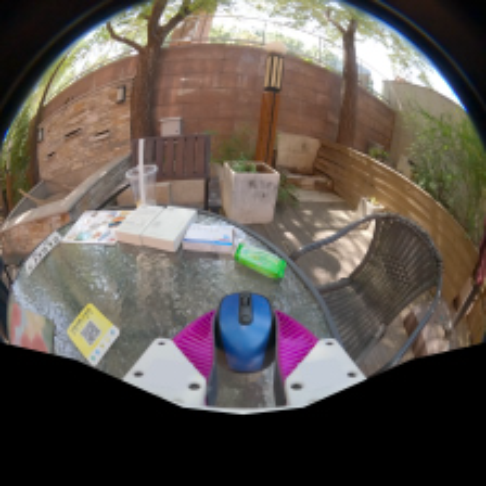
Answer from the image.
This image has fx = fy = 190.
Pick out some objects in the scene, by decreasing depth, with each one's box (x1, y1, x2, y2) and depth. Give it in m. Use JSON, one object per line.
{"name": "white box", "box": [161, 117, 182, 137], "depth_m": 2.372}
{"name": "white planter pot", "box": [221, 163, 280, 223], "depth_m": 1.616}
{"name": "brown wooden chair", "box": [132, 135, 210, 210], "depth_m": 0.959}
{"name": "black wicker chair", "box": [291, 213, 443, 373], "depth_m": 0.554}
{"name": "clear plastic cup", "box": [126, 165, 158, 206], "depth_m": 0.421}
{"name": "white box", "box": [182, 223, 234, 254], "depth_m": 0.360}
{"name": "white box", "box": [141, 206, 197, 252], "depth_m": 0.353}
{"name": "white box", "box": [115, 206, 165, 245], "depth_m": 0.346}
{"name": "green plastic bottle", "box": [234, 243, 286, 278], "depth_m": 0.328}

